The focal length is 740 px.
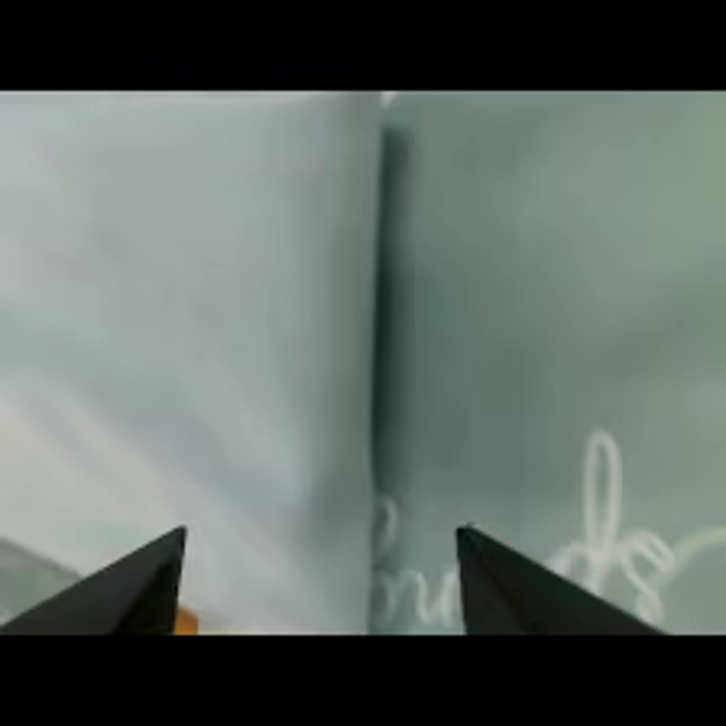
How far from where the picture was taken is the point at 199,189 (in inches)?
8.23

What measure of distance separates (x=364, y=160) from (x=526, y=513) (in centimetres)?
9.2

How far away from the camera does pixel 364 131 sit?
174 millimetres

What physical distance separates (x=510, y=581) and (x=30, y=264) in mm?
199

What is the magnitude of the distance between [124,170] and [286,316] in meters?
0.072

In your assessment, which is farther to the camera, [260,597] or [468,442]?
[260,597]

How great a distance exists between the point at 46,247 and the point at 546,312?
6.99 inches

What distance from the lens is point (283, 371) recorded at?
209 mm

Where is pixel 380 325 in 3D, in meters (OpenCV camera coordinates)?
(0.017, -0.020, 0.187)

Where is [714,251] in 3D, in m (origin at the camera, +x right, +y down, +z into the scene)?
(0.073, -0.028, 0.136)

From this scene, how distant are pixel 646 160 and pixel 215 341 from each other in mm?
126

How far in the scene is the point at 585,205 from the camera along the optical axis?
0.483 ft

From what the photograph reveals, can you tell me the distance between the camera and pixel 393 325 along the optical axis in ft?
0.606

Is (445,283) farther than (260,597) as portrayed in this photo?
No

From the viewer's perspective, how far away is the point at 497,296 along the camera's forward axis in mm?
163

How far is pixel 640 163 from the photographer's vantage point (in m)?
0.140

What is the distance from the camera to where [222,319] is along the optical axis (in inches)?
8.57

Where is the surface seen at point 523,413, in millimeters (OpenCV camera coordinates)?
(46, 2, 166)

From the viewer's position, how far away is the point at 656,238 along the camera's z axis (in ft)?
0.463

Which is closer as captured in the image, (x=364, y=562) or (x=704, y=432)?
(x=704, y=432)

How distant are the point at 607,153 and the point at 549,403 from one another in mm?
52
